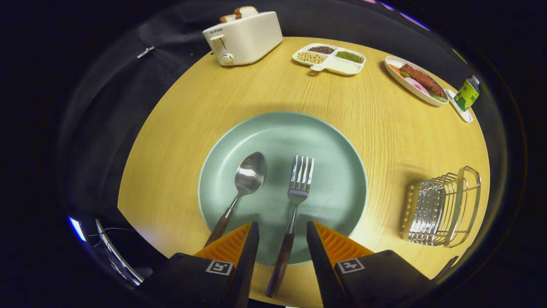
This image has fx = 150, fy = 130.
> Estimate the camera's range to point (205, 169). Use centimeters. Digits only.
18.5
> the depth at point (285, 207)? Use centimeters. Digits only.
17.0
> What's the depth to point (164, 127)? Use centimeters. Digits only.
28.8
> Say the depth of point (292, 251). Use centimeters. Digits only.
14.0
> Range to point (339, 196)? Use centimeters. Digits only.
16.1
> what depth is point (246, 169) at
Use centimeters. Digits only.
19.3
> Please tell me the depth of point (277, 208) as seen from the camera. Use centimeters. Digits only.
17.2
